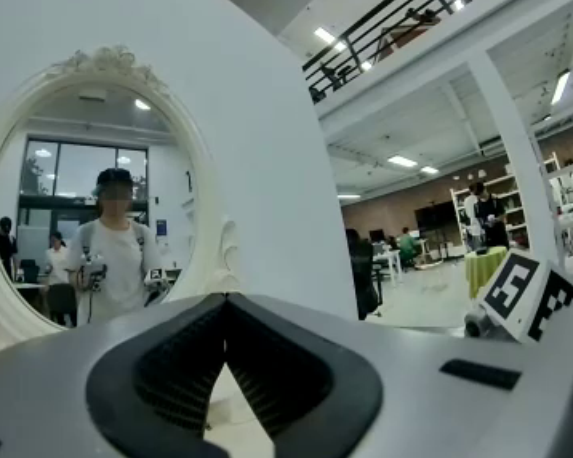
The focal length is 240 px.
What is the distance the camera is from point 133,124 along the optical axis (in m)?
0.45

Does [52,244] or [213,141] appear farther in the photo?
[213,141]

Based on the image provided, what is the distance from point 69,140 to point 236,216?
1.481 ft

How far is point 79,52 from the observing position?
1.012ft

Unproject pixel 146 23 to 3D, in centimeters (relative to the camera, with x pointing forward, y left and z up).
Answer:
(47.2, 39.9, 61.6)

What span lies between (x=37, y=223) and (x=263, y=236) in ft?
1.83

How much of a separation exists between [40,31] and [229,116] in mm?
593

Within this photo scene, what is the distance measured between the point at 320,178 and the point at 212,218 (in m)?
0.59

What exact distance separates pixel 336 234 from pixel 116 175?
831mm

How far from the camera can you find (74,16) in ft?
1.00

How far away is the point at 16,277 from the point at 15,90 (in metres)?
0.39

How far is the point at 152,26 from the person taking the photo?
0.49 metres

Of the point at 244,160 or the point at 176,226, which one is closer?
the point at 176,226

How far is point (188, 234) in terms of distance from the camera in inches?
20.89

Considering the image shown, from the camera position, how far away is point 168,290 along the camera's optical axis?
1.569 feet

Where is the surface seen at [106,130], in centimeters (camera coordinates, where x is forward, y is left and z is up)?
(40.8, 39.8, 20.8)

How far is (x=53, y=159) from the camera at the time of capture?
33.3cm

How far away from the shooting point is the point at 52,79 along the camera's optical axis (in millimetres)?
280

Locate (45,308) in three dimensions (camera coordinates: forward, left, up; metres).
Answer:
(0.312, 0.421, -0.179)

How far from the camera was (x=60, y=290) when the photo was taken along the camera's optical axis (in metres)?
0.34
